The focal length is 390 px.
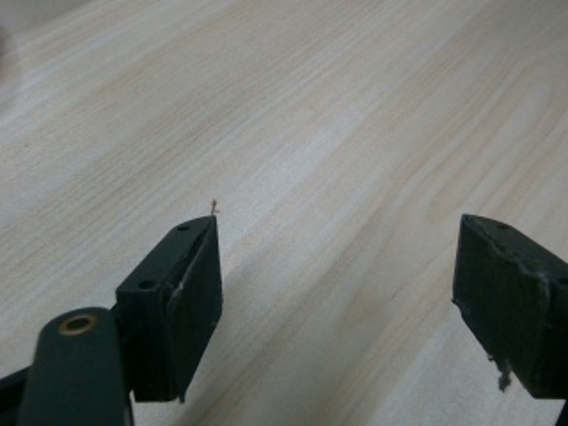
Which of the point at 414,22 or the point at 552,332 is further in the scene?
the point at 414,22

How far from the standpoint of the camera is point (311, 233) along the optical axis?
13.0 cm

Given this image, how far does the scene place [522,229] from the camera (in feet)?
0.450

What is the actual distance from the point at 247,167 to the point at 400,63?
0.086m

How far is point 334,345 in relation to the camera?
0.116 metres

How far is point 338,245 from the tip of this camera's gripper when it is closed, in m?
0.016

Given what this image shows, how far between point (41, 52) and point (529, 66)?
208 millimetres

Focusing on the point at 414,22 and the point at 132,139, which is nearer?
the point at 132,139

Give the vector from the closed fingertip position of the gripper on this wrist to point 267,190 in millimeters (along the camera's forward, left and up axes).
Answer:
(22, 23, 15)

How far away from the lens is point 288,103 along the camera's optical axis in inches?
5.95

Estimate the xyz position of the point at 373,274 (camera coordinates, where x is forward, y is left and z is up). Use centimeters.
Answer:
(12.6, -3.0, -2.0)

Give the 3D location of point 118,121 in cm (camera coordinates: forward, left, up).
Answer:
(14.1, 5.9, 3.3)

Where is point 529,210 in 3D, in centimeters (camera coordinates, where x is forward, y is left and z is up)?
(14.1, -9.4, 0.1)

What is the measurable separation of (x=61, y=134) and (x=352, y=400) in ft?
0.423

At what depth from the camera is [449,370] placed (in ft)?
0.377

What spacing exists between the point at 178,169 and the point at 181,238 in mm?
60

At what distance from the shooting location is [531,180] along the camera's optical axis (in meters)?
0.147

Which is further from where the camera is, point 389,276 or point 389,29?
point 389,29

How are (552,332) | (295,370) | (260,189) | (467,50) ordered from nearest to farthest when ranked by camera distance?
1. (552,332)
2. (295,370)
3. (260,189)
4. (467,50)

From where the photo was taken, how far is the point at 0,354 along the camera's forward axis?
0.108 metres

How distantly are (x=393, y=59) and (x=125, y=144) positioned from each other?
0.379 feet

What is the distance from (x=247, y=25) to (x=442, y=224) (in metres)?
0.115

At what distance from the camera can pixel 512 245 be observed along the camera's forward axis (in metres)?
0.071

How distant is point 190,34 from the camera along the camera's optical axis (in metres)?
0.161

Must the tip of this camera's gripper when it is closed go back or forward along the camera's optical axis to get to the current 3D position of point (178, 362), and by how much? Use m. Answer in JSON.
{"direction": "back", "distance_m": 0.043}

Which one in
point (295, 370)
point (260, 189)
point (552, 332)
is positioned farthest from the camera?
point (260, 189)

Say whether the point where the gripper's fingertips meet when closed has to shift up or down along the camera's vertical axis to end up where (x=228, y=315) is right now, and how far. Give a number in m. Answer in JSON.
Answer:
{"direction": "down", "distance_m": 0.023}
